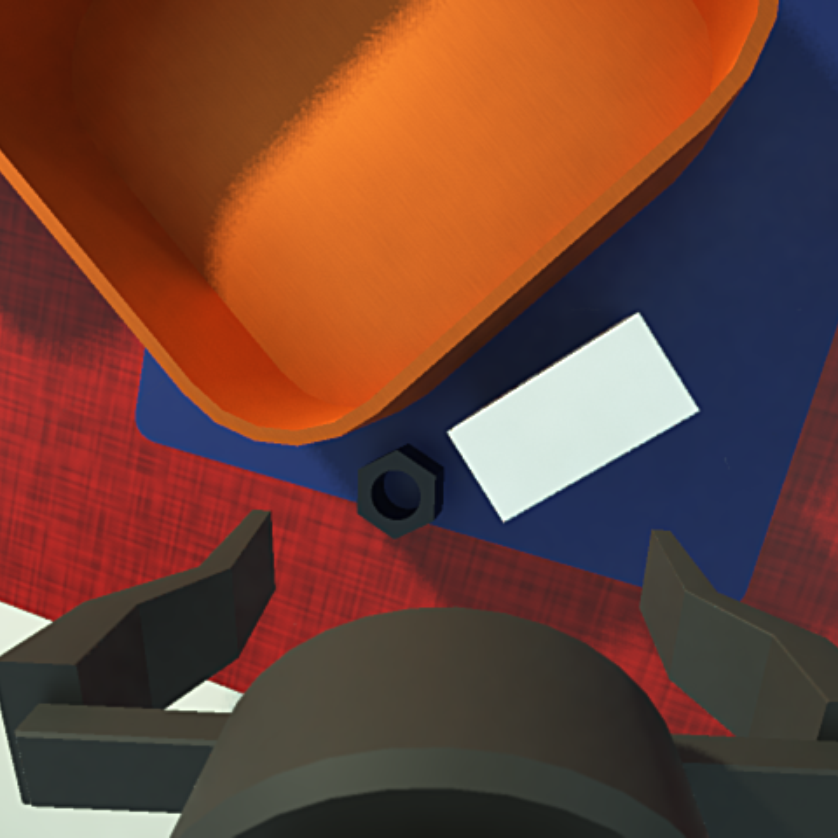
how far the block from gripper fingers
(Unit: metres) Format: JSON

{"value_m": 0.102}

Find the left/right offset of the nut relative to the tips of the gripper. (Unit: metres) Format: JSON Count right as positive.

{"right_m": -0.040}

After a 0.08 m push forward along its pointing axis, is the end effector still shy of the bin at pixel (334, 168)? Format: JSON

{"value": true}

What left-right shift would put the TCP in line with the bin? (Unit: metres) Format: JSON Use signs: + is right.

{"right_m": -0.066}

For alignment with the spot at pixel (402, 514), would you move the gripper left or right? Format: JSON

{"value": "left"}

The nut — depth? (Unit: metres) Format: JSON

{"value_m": 0.310}

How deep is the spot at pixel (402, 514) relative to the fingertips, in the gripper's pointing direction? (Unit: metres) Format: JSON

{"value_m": 0.152}

